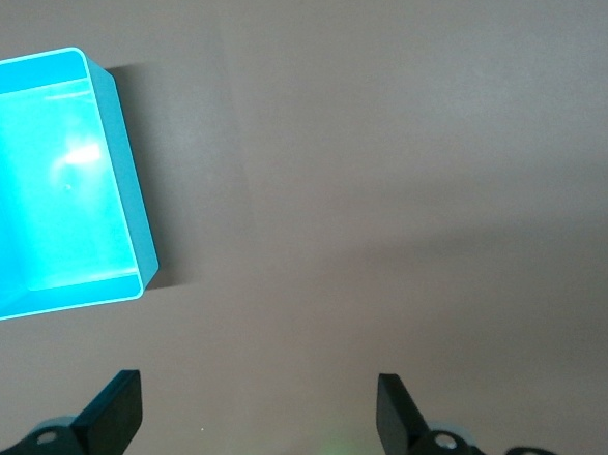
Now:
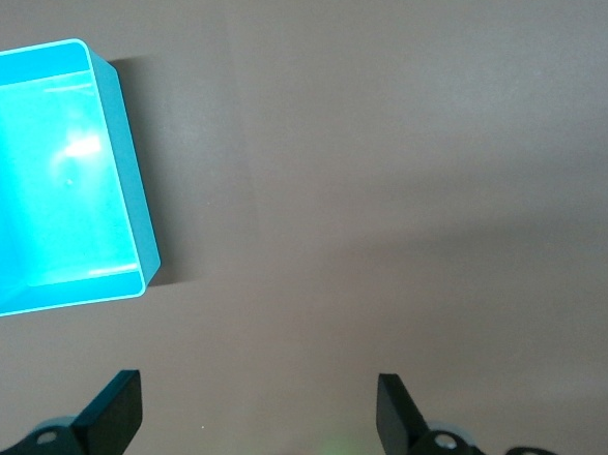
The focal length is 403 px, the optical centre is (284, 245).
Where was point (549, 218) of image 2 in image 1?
[542, 217]
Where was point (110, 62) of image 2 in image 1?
[107, 70]
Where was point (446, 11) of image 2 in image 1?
[436, 15]
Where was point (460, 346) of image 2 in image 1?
[457, 345]
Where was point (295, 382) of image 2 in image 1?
[294, 383]
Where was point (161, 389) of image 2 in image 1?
[160, 391]
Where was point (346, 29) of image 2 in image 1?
[337, 34]
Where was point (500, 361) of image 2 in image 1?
[497, 359]
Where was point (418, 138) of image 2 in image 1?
[411, 139]
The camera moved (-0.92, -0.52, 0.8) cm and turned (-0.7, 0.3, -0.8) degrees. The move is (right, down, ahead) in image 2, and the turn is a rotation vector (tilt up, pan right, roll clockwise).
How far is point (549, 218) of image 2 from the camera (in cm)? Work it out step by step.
In image 1: (542, 217)
Lens distortion: small
With the camera's turn undone = (542, 217) rotated by (0.7, -0.3, 0.8) degrees = (540, 216)
Parallax in x = 540 − 549 = -9 px, too small to triangulate
Depth ≈ 60.2 cm
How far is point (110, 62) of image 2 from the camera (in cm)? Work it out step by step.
In image 1: (107, 70)
Lens distortion: small
With the camera's turn undone = (107, 70) rotated by (0.7, -0.3, 0.8) degrees = (106, 61)
Parallax in x = 106 − 110 = -4 px, too small to triangulate
Depth ≈ 55.7 cm
